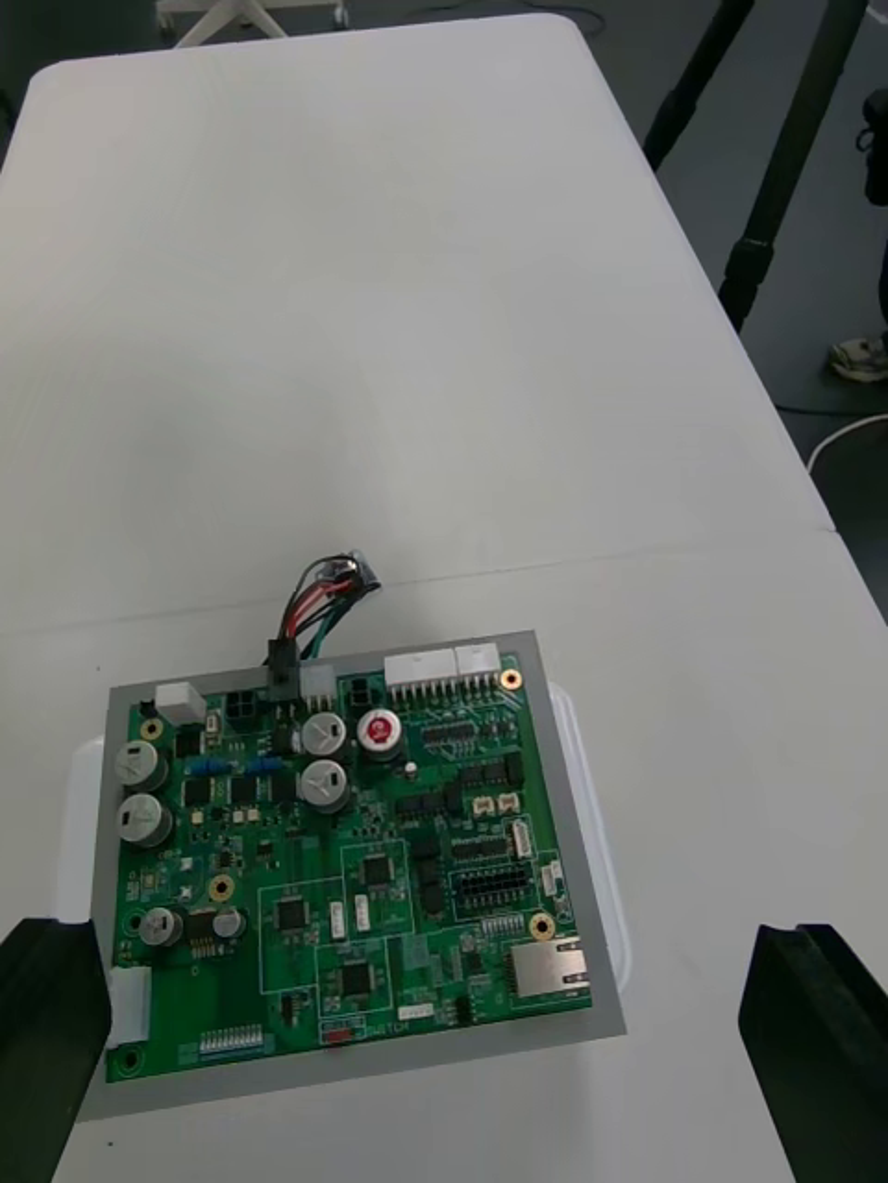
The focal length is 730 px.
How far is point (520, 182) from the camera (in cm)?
78.0
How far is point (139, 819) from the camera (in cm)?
28.1
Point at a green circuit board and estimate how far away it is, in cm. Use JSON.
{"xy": [444, 877], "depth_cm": 28.1}
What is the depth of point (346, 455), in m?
0.591
